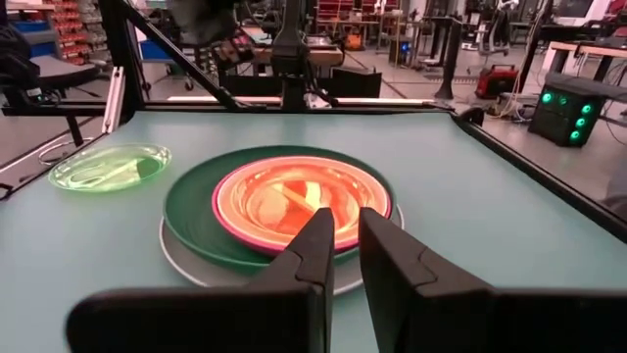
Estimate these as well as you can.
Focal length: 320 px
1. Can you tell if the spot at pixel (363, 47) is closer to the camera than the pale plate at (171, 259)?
no
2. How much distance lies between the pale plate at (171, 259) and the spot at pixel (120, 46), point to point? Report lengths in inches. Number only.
23.3
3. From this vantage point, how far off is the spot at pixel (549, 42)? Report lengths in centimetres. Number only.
275.7
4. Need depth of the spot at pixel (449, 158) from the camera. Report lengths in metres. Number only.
0.539
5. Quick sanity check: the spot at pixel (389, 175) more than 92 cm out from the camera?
no
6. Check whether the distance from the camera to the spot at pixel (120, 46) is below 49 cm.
no
